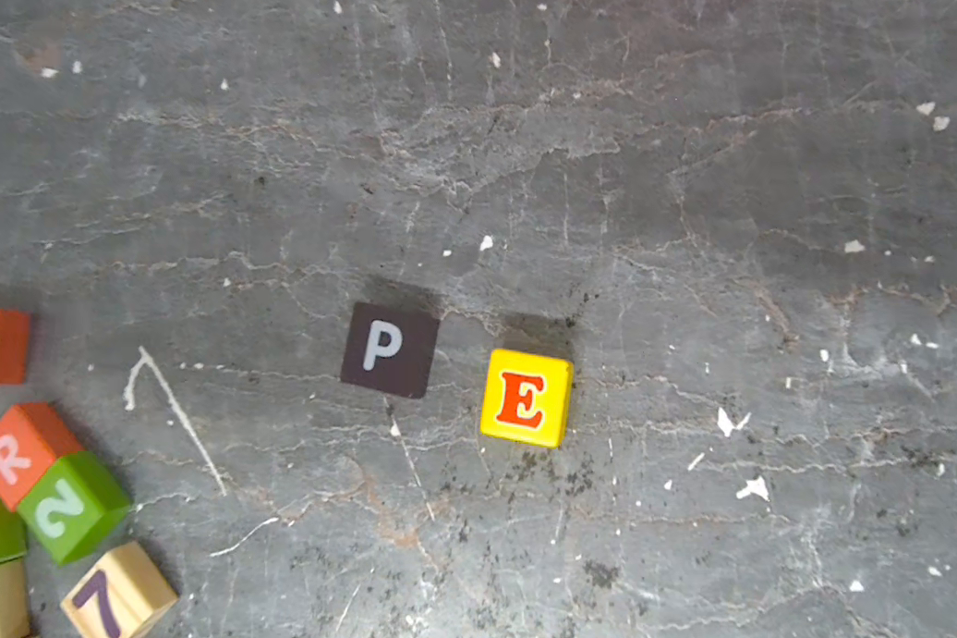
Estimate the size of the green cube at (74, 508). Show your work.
True size: about 3.2 cm
Edge pixels: (43, 477), (103, 537)
Apparent size = sqrt((103 - 43)^2 + (537 - 477)^2) = 85 px
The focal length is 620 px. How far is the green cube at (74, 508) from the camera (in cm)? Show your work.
Distance = focal length * true size / apparent size = 620 * 3.2 / 85 = 23.3 cm
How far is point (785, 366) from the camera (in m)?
0.23
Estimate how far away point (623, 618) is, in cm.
23.0
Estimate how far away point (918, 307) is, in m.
0.22
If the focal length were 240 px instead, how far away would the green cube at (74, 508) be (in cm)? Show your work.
Distance = focal length * true size / apparent size = 240 * 3.2 / 85 = 9.0 cm
